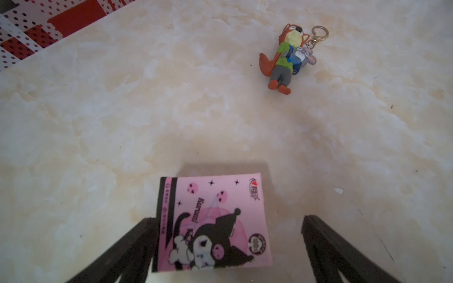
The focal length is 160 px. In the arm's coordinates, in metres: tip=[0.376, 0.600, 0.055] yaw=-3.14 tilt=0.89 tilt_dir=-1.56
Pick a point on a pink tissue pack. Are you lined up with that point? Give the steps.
Pink tissue pack: pixel (211, 223)
Going straight down, the gripper lands at: (228, 229)
Error right in the image ≈ -0.011 m
Error up in the image ≈ 0.003 m
Image right, in the arm's axes = (cos(yaw), sin(yaw)) = (cos(-3.14), sin(-3.14)) = (-1.000, -0.002)
Image up, in the arm's axes = (-sin(yaw), cos(yaw)) = (0.002, -1.000)
Move = error right · image right + error up · image up = -0.011 · (-1.000, -0.002) + 0.003 · (0.002, -1.000) = (0.011, -0.003) m
Target = tip + move = (0.376, 0.600) + (0.011, -0.003) = (0.387, 0.597) m
Distance to move = √(0.011² + (-0.003)²) = 0.011 m
Lined up (within 0.02 m)? 0.011 < 0.02, so yes
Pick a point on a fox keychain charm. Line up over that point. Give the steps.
Fox keychain charm: pixel (284, 58)
Going straight down, the gripper lands at: (228, 229)
Error right in the image ≈ 0.055 m
Error up in the image ≈ 0.141 m
Image right, in the arm's axes = (cos(yaw), sin(yaw)) = (cos(-3.14), sin(-3.14)) = (-1.000, -0.002)
Image up, in the arm's axes = (-sin(yaw), cos(yaw)) = (0.002, -1.000)
Move = error right · image right + error up · image up = 0.055 · (-1.000, -0.002) + 0.141 · (0.002, -1.000) = (-0.055, -0.141) m
Target = tip + move = (0.376, 0.600) + (-0.055, -0.141) = (0.321, 0.459) m
Distance to move = √((-0.055)² + (-0.141)²) = 0.151 m
Already lined up (within 0.02 m)? 0.151 ≥ 0.02, so no
